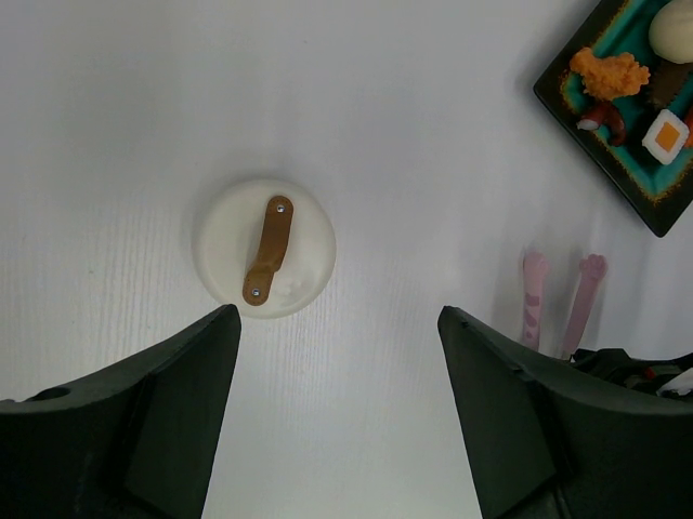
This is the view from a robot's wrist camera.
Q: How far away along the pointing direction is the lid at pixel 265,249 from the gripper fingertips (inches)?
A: 4.5 inches in the pointing direction.
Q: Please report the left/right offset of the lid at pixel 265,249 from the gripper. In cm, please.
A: 5.6 centimeters left to line up with the lid at pixel 265,249.
